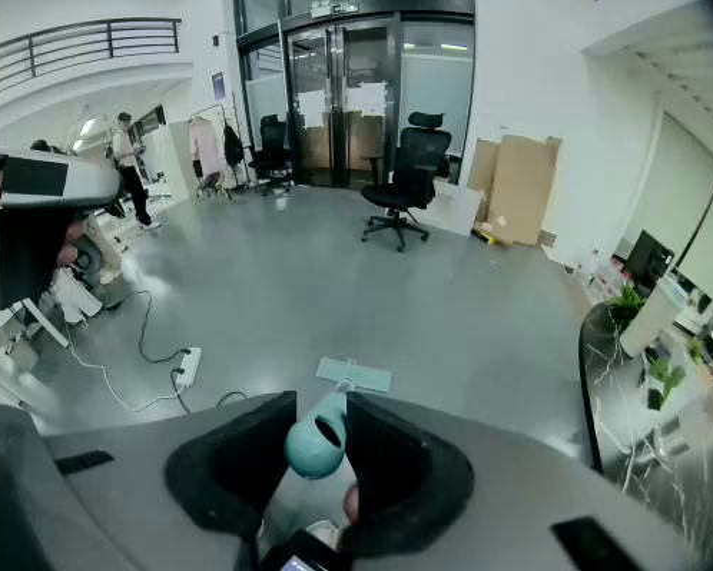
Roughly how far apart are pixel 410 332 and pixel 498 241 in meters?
1.848

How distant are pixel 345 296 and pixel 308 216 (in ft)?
4.598

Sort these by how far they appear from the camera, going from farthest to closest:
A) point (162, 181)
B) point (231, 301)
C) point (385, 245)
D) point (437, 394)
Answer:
point (162, 181) → point (385, 245) → point (231, 301) → point (437, 394)

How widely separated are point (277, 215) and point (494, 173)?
2659 mm

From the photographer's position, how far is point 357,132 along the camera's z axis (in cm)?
264.7

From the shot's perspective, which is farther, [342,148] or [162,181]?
[162,181]

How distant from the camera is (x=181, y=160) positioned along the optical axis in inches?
111.92

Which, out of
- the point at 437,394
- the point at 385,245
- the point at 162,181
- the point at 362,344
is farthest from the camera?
the point at 162,181

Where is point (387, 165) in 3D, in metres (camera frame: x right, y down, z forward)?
(0.460, -1.681, 2.810)

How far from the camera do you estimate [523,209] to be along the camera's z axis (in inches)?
86.07

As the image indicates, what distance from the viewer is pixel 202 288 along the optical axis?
1414mm

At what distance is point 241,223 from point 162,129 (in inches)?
131.24

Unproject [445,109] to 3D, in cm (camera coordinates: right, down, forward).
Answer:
(119.4, -220.8, 222.3)

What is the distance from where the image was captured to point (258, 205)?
2.687m

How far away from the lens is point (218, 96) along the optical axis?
228.8 centimetres

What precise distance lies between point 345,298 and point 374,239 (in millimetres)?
871

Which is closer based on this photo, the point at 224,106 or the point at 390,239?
the point at 390,239

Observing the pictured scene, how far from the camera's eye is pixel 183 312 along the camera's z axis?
47.92 inches

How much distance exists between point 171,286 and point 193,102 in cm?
356.3

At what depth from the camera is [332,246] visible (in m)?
1.951

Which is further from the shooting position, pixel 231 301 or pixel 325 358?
pixel 231 301

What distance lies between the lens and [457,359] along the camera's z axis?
116.4cm

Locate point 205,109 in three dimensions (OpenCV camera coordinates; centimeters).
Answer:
(-229.8, -280.6, 232.1)
